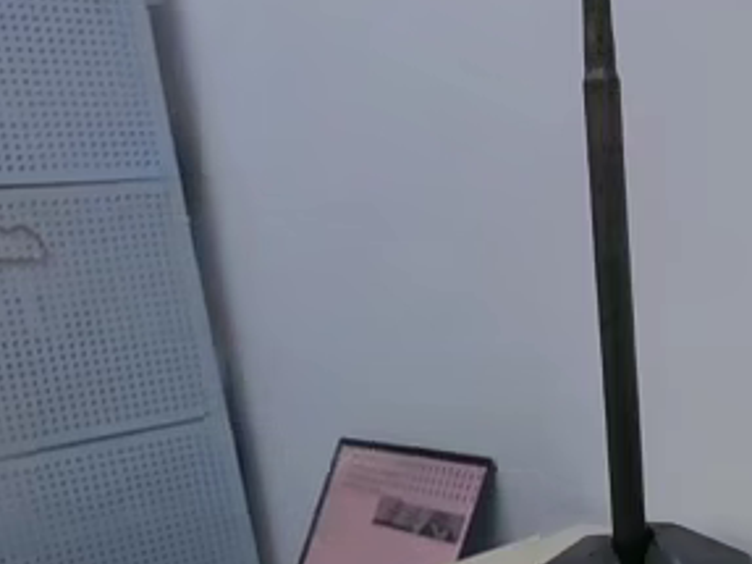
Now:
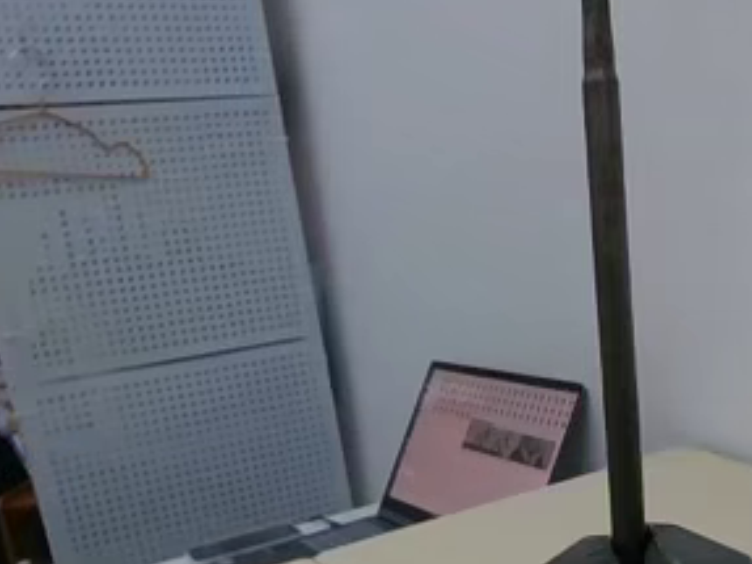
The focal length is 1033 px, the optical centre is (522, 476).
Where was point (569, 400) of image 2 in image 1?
[478, 474]
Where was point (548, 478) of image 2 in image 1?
[458, 553]
